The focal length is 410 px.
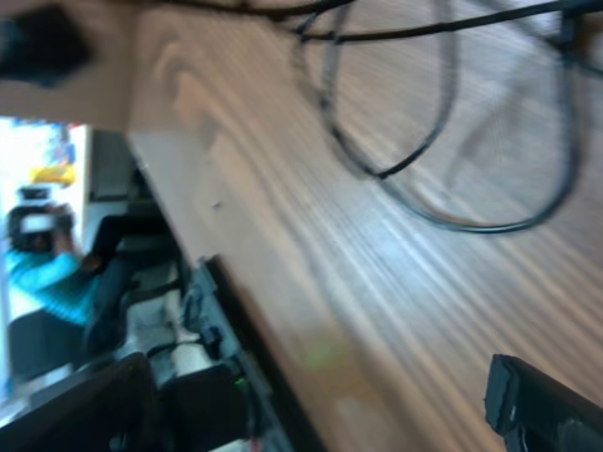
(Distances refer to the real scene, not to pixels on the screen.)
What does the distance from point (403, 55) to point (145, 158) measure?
0.512 m

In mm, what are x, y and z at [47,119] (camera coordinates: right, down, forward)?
(-392, -164, 649)

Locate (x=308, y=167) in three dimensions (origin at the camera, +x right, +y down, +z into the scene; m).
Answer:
(0.005, -0.042, 0.295)

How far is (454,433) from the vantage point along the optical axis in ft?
0.680

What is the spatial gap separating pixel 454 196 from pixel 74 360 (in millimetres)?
2636

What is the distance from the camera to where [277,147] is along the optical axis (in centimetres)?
32.6

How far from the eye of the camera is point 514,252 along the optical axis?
174 millimetres

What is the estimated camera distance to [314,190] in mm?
290

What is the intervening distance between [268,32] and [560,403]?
0.327 m

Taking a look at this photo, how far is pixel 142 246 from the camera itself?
2.306 meters

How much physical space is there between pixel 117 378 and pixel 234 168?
324 mm

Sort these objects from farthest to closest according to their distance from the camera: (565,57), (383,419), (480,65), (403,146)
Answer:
(383,419), (403,146), (480,65), (565,57)

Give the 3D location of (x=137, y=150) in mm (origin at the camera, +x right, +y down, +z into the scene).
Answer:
(-264, -123, 673)

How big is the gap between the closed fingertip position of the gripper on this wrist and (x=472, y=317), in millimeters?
126

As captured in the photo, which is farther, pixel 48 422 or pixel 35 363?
pixel 35 363

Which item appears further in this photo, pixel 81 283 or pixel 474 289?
pixel 81 283

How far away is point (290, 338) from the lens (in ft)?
1.090

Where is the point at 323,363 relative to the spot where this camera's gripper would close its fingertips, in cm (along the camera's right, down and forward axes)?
(1.1, 6.6, 20.2)

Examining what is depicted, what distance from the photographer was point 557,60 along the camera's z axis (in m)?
0.154

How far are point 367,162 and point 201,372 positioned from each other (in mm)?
228

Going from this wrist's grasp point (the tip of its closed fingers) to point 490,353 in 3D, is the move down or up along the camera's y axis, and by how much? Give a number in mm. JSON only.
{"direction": "down", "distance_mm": 26}

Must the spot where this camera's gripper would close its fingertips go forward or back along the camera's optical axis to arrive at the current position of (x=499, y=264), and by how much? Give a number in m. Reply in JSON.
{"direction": "forward", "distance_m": 0.085}

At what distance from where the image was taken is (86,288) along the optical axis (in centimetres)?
222.0

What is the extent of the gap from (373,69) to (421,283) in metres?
0.126

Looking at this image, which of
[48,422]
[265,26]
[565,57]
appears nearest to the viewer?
[48,422]

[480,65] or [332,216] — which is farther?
[332,216]

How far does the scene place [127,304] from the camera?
238.8 centimetres
